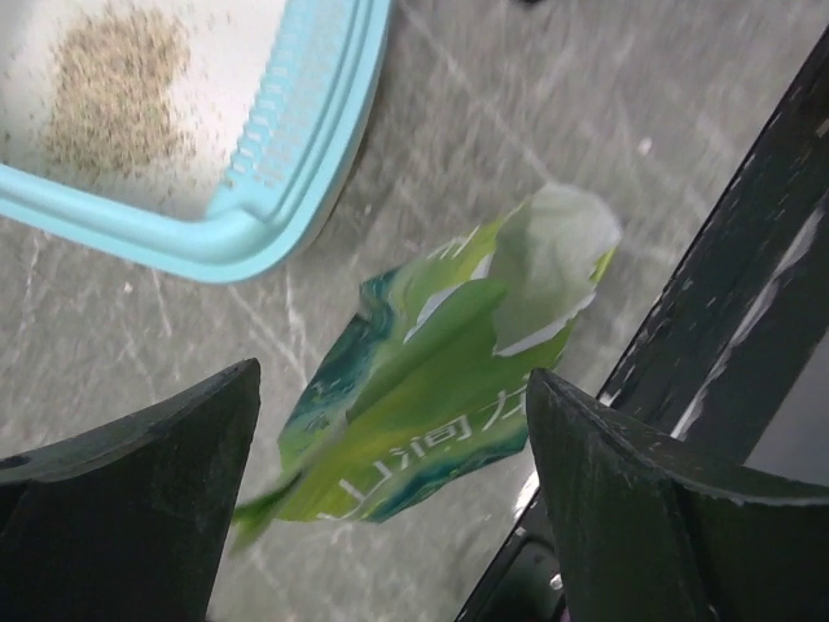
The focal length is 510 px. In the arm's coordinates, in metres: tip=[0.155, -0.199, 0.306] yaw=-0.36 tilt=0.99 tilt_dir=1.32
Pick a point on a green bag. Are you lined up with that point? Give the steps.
Green bag: at (412, 402)
Going straight down, the gripper lands at: (423, 372)
Offset right in the image: about -0.008 m
Offset up in the image: about -0.014 m
Image right, in the arm's axes = (cos(yaw), sin(yaw)) = (cos(-0.36), sin(-0.36)) = (0.936, -0.352)
Image up, in the arm's axes = (-sin(yaw), cos(yaw)) = (0.352, 0.936)
Move = offset right * image right + offset up * image up = -0.008 * (0.936, -0.352) + (-0.014) * (0.352, 0.936) = (-0.012, -0.010) m
New position = tip + move = (0.155, -0.199) + (-0.012, -0.010) = (0.143, -0.209) m
Distance to move = sqrt((-0.012)^2 + (-0.010)^2) = 0.016 m
Lined up (within 0.02 m)? 0.016 < 0.02, so yes
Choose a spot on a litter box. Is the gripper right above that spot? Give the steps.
Litter box: at (283, 70)
Going straight down, the gripper lands at: (423, 372)
Offset right in the image: about -0.130 m
Offset up in the image: about 0.223 m
Image right, in the arm's axes = (cos(yaw), sin(yaw)) = (cos(-0.36), sin(-0.36)) = (0.936, -0.352)
Image up, in the arm's axes = (-sin(yaw), cos(yaw)) = (0.352, 0.936)
Move = offset right * image right + offset up * image up = -0.130 * (0.936, -0.352) + 0.223 * (0.352, 0.936) = (-0.043, 0.254) m
New position = tip + move = (0.155, -0.199) + (-0.043, 0.254) = (0.112, 0.055) m
Distance to move = sqrt((-0.043)^2 + 0.254^2) = 0.258 m
Lined up (within 0.02 m)? 0.258 >= 0.02, so no
